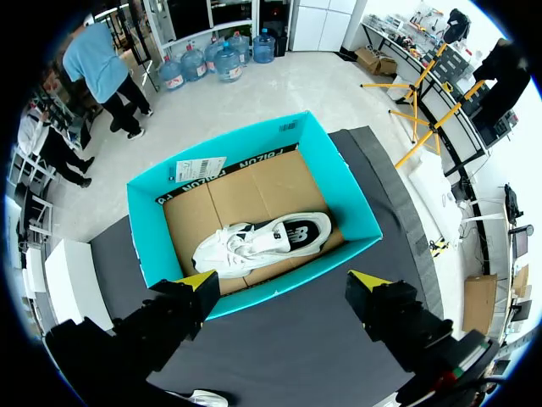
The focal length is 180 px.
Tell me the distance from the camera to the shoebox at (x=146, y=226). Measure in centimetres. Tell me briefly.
That's 28.1 centimeters.

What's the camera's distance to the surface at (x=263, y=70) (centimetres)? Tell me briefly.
Somewhere near 163.2 centimeters.

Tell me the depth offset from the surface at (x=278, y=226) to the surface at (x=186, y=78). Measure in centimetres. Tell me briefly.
It's 113.8 centimeters deeper.

